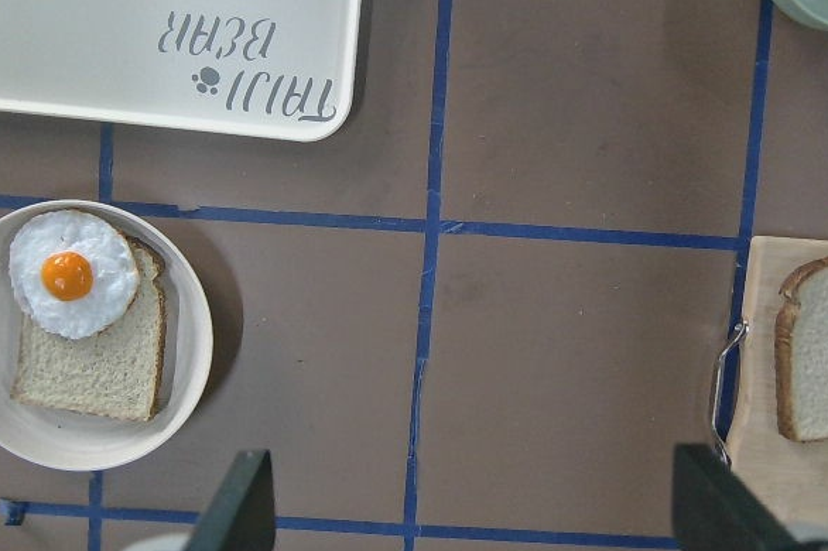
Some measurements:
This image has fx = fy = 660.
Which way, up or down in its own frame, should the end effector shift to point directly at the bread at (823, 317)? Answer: down
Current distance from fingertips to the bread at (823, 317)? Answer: 42 cm
